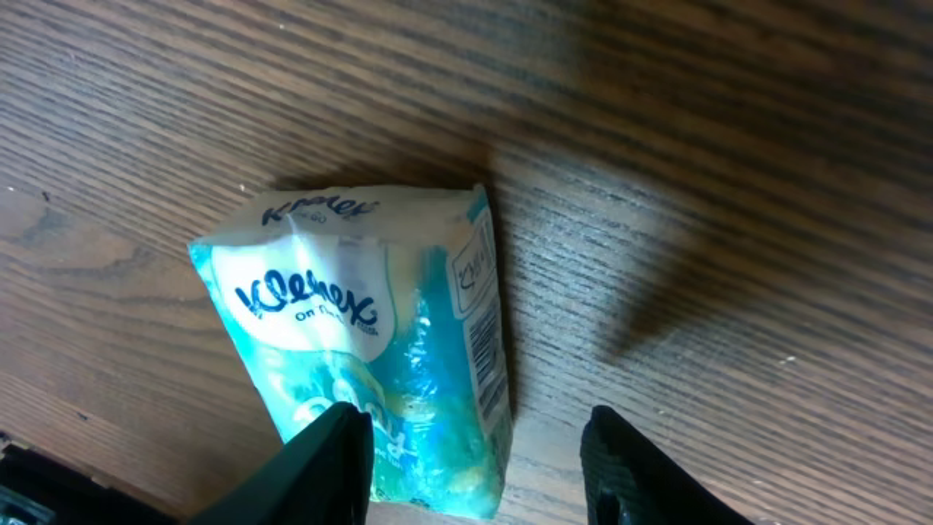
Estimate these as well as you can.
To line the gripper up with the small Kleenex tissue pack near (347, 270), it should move 1.8 cm to the left and 3.8 cm up.
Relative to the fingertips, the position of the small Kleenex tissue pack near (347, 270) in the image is higher.
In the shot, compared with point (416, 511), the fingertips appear higher.
